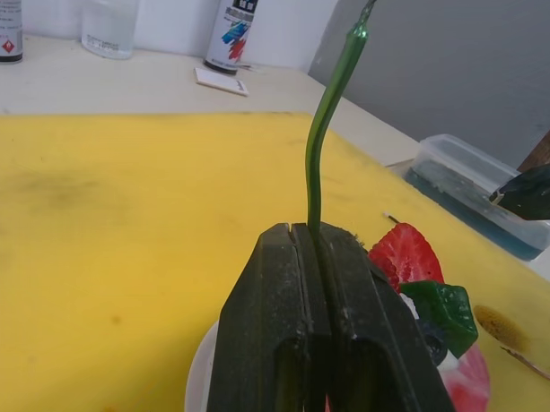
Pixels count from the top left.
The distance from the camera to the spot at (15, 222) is 7.7 inches.
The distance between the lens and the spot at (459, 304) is 4.9 inches.
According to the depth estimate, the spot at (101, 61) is 18.1 inches from the camera.
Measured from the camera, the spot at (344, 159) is 17.5 inches away.
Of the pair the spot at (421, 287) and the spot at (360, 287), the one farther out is the spot at (421, 287).
